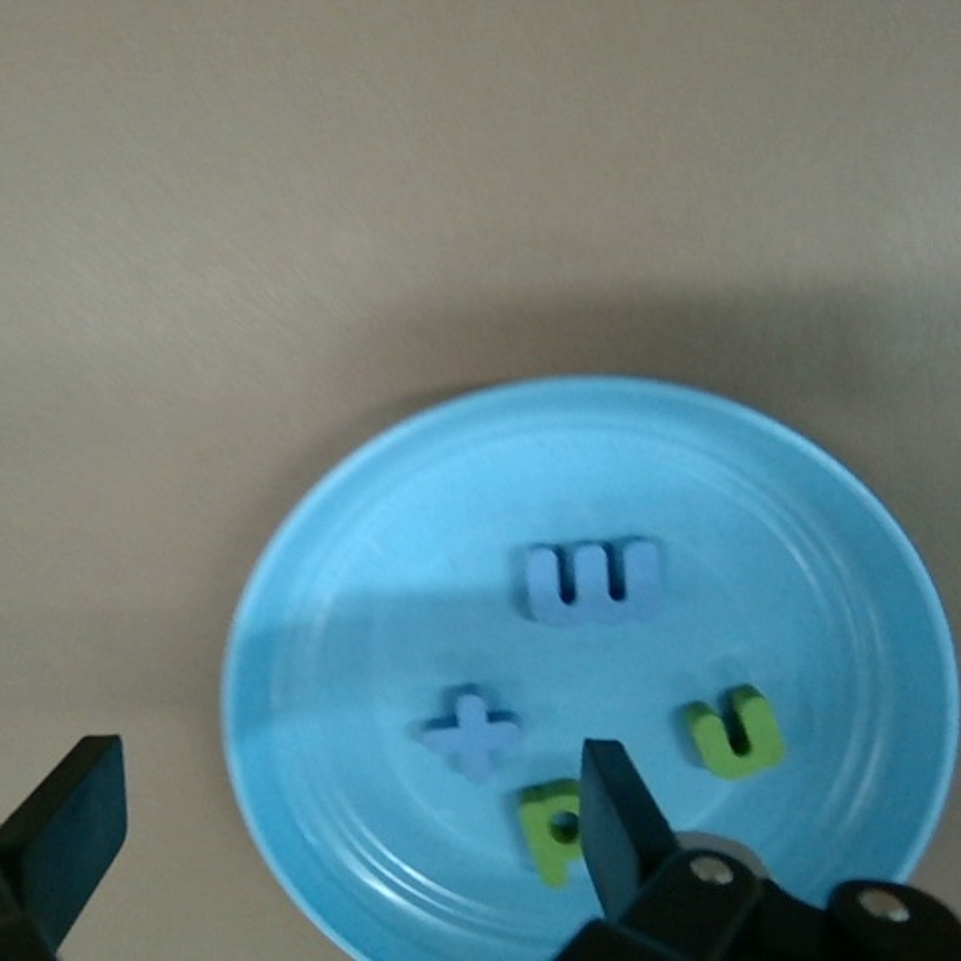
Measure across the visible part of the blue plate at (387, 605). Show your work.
Real size ~ 19.3 cm
Edge pixels: (224, 736), (931, 585)
Apparent size = sqrt((931 - 224)**2 + (736 - 585)**2) = 723 px
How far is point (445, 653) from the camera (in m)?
0.24
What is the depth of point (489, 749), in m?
0.23
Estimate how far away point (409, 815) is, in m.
0.25
